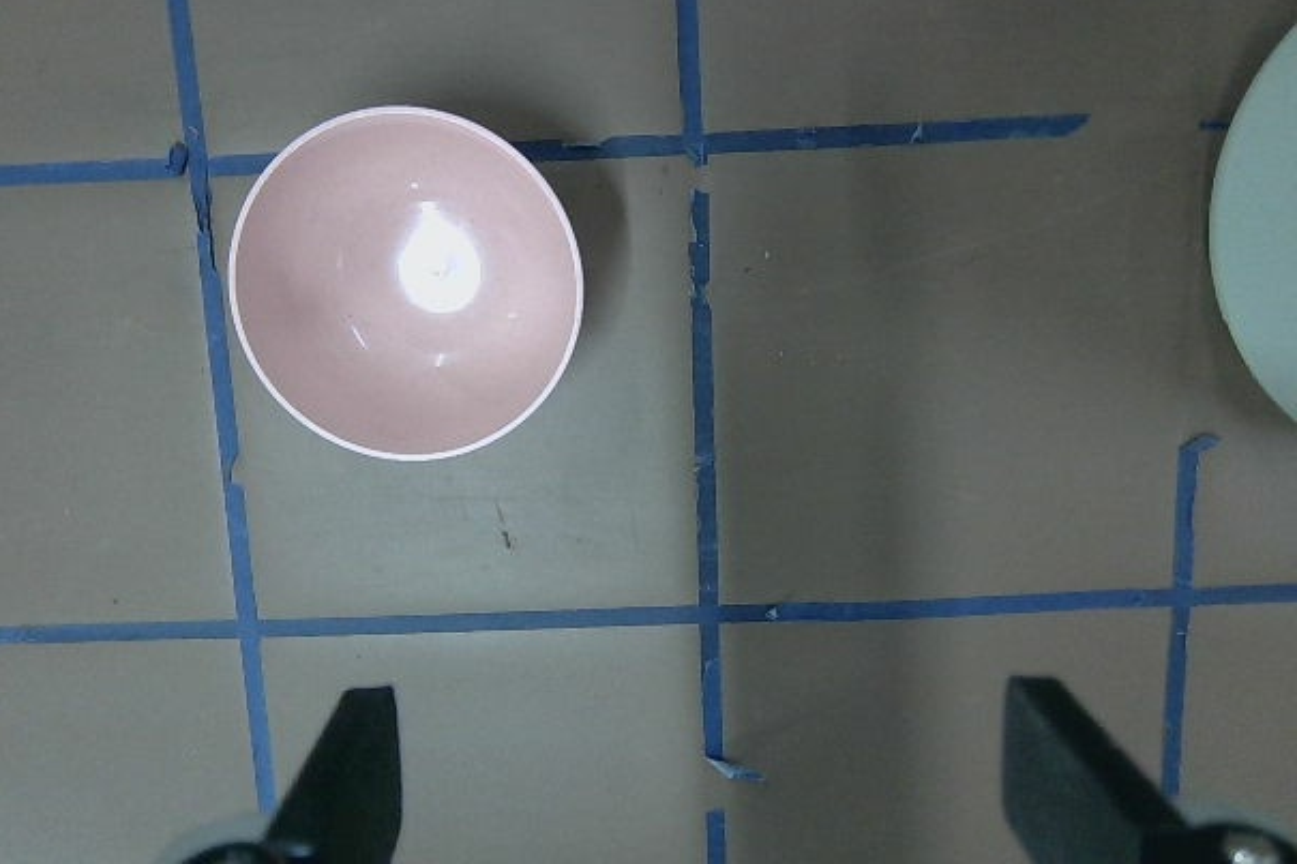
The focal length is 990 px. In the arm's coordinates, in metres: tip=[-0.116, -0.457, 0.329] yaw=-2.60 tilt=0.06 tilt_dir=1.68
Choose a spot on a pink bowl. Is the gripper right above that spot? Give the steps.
Pink bowl: at (408, 284)
Going straight down, the gripper lands at: (660, 358)
Gap right in the image ≈ -0.121 m
Gap up in the image ≈ 0.039 m
Image right, in the arm's axes = (cos(yaw), sin(yaw)) = (cos(-2.60), sin(-2.60)) = (-0.857, -0.516)
Image up, in the arm's axes = (-sin(yaw), cos(yaw)) = (0.516, -0.857)
Move = gap right × image right + gap up × image up = -0.121 × (-0.857, -0.516) + 0.039 × (0.516, -0.857) = (0.124, 0.029) m
New position = tip + move = (-0.116, -0.457) + (0.124, 0.029) = (0.008, -0.428) m
Length of the move = √(0.124² + 0.029²) = 0.127 m
Lined up (within 0.02 m)? 0.127 ≥ 0.02, so no
